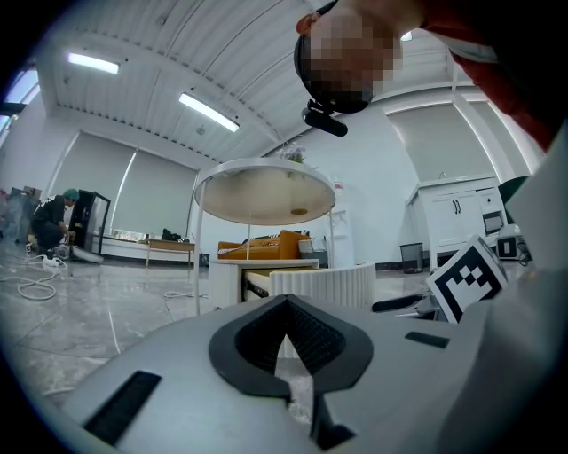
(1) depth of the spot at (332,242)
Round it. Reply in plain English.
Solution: 23 inches from the camera.
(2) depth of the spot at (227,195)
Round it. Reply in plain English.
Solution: 18 inches from the camera.
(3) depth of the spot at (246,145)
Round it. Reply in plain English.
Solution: 115 inches from the camera.
